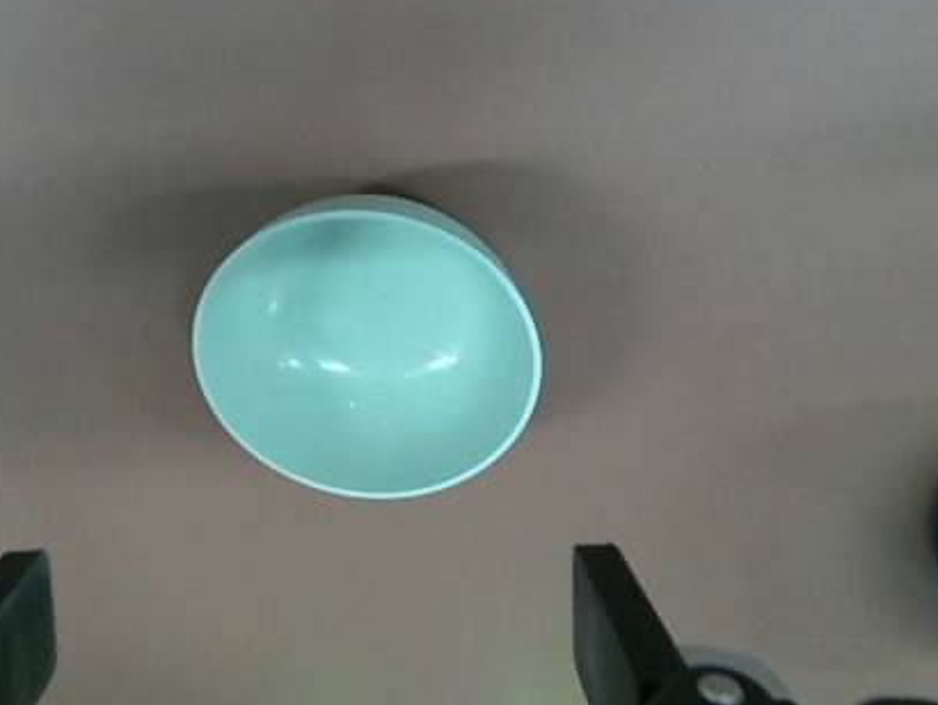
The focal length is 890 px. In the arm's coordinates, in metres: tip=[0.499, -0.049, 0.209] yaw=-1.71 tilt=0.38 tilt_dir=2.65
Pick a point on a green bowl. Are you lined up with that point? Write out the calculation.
Green bowl: pixel (369, 346)
Where the gripper would land: (414, 140)
Offset right in the picture ≈ -0.017 m
Offset up in the picture ≈ -0.094 m
Picture right, in the arm's axes = (cos(yaw), sin(yaw)) = (cos(-1.71), sin(-1.71)) = (-0.139, -0.990)
Picture up, in the arm's axes = (-sin(yaw), cos(yaw)) = (0.990, -0.139)
Move = offset right * picture right + offset up * picture up = -0.017 * (-0.139, -0.990) + (-0.094) * (0.990, -0.139) = (-0.091, 0.030) m
Goal = tip + move = (0.499, -0.049) + (-0.091, 0.030) = (0.408, -0.019) m
Distance to move = sqrt((-0.091)^2 + 0.030^2) = 0.096 m
Lined up (within 0.02 m)? 0.096 >= 0.02, so no
